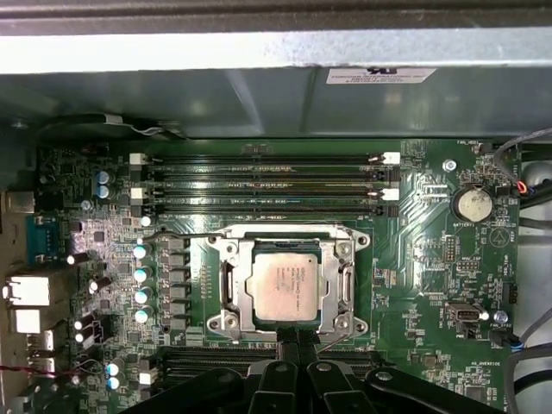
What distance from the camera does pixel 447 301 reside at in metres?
0.214

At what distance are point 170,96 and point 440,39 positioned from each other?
100 mm

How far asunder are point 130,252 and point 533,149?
0.270 metres

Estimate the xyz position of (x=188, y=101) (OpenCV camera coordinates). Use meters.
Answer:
(-0.036, -0.045, 0.139)

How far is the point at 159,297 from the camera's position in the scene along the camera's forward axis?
221 millimetres

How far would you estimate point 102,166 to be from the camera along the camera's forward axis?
0.217 metres

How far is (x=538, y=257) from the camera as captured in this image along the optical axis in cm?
22.3

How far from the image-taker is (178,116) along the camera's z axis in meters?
0.169

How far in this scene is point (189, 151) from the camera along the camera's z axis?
0.701 ft

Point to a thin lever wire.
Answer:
(185, 235)

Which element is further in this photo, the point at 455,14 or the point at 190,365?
the point at 190,365

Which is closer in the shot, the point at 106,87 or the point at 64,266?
the point at 106,87

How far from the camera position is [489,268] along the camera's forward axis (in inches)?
8.31

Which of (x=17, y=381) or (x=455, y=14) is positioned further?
(x=17, y=381)

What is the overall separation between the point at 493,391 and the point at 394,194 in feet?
0.478

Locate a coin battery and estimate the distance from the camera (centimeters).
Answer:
[473, 204], 20.3 centimeters

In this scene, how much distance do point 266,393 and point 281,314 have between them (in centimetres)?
12.2

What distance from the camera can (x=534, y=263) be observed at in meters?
0.224

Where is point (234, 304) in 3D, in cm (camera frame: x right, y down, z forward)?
(-2.7, 5.9, 21.6)

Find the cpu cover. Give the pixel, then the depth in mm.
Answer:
[285, 246], 212 mm
